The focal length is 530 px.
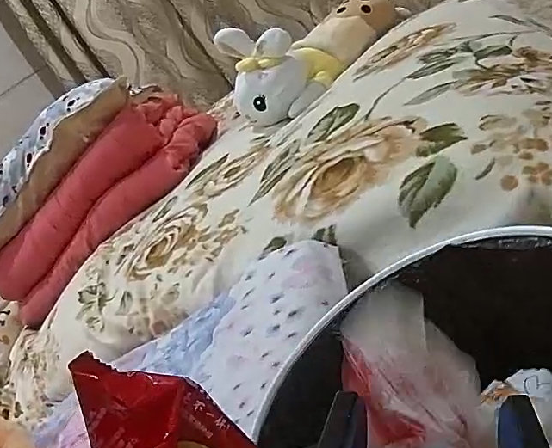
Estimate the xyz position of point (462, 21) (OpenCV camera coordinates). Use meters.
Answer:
(0.257, -0.306, 0.707)

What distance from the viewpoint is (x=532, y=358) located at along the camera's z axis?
255mm

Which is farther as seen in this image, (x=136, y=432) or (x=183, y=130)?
(x=183, y=130)

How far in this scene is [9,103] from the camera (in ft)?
6.20

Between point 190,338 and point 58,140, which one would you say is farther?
point 58,140

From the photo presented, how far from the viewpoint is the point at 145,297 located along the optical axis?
0.72 meters

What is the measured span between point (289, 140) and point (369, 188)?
251 millimetres

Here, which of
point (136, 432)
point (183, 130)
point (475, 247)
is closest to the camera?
point (136, 432)

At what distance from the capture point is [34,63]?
2.01 metres

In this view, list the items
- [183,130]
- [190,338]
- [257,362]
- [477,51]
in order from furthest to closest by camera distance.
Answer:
[183,130], [477,51], [190,338], [257,362]

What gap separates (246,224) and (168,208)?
29.9 centimetres

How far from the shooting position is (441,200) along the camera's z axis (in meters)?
0.43

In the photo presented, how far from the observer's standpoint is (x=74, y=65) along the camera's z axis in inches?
75.73

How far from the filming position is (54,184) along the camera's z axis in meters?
1.08

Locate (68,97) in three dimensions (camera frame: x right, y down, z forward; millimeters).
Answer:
(-453, -267, 1048)

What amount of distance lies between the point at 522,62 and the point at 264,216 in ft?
1.14

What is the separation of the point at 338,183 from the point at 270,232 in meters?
0.09

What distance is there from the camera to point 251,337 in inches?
16.76

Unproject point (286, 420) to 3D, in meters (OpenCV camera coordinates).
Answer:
(0.002, 0.100, 0.262)

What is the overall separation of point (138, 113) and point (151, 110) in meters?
0.12

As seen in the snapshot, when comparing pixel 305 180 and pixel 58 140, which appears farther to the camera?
pixel 58 140

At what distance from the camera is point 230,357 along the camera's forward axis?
16.69 inches

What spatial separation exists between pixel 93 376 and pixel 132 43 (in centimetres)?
185.1
